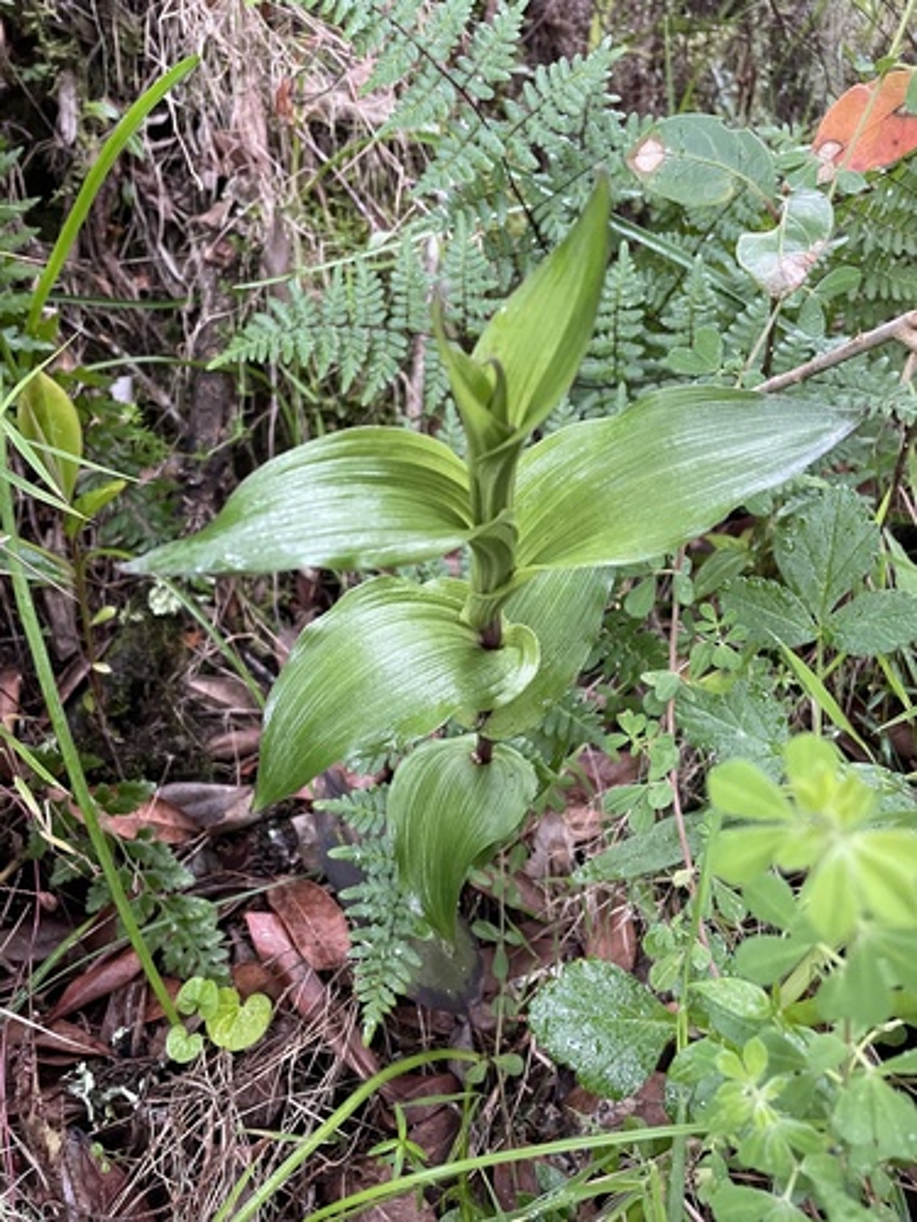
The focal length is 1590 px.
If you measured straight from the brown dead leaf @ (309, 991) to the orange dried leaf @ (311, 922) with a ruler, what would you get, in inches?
1.2
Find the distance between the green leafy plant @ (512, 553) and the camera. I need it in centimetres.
52.1
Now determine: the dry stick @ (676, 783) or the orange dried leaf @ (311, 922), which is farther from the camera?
orange dried leaf
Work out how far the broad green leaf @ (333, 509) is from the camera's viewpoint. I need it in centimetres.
49.0
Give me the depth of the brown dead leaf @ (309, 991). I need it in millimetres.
672
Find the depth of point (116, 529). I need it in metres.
0.744
